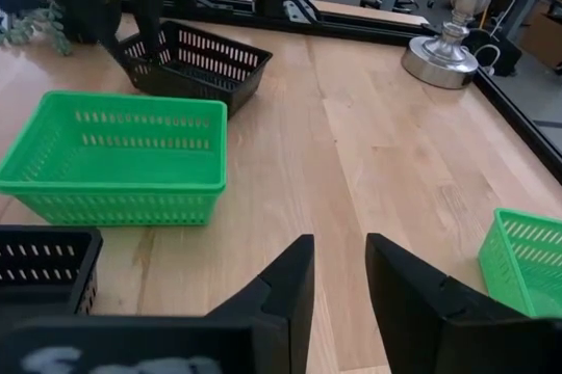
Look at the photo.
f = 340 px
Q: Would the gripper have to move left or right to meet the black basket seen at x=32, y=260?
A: left
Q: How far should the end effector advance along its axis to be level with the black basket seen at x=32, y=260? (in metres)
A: roughly 0.087 metres
